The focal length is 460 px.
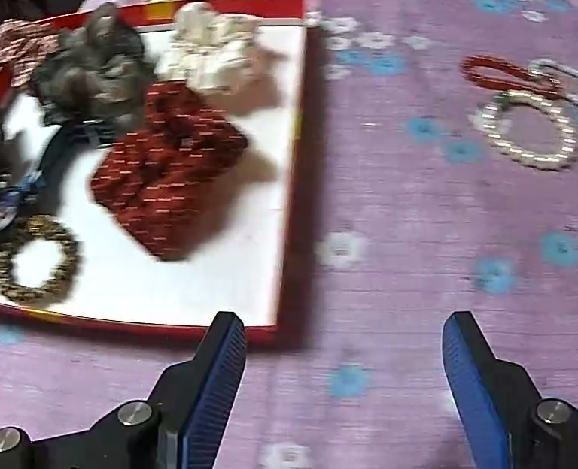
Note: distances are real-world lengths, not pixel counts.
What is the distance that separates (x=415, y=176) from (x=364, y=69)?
10.2cm

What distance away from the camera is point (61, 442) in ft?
0.26

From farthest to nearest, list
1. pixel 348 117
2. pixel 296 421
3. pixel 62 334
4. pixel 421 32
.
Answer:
1. pixel 421 32
2. pixel 348 117
3. pixel 62 334
4. pixel 296 421

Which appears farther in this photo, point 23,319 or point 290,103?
point 290,103

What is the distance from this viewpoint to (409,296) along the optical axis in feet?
0.78

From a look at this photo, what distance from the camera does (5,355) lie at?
0.24 m

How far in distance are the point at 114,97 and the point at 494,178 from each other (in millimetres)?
244

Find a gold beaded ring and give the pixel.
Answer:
[38,261]

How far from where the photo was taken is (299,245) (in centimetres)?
25.9

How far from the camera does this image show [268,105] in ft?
1.01

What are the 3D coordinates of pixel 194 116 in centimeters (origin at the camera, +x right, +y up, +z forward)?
(-5.6, 6.8, 26.1)

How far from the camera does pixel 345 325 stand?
233 millimetres

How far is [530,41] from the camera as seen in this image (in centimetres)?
32.4

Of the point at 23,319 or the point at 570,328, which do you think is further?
the point at 23,319

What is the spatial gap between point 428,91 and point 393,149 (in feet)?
0.20

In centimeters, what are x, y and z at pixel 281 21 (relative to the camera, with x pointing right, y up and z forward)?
(-1.0, 17.2, 34.7)

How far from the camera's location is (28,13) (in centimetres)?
139.2

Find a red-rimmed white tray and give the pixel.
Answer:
(275, 182)

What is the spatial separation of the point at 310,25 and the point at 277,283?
9.18 inches
